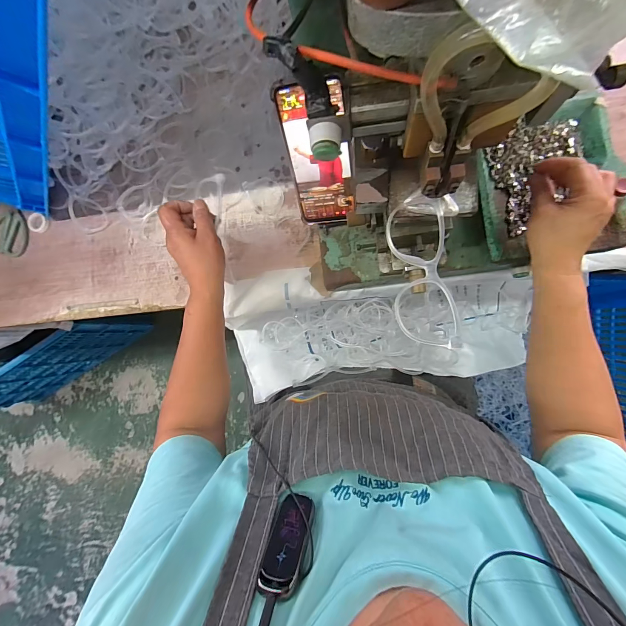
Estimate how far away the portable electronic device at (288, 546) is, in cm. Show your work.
Endpoints: (304, 495), (274, 596)
Real span: about 7.1 cm
Span in pixels = sqrt((304 - 274)^2 + (596 - 495)^2) = 105 px
Focal length: about 320 px
Depth = focal length * real span / span in pixels = 320 * 7.1 / 105 = 21.6 cm
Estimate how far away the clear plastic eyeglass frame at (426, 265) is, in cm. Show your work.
Endpoints: (435, 200), (451, 350)
Real span: about 13.2 cm
Span in pixels = sqrt((451 - 435)^2 + (350 - 200)^2) = 151 px
Depth = focal length * real span / span in pixels = 320 * 13.2 / 151 = 28.0 cm
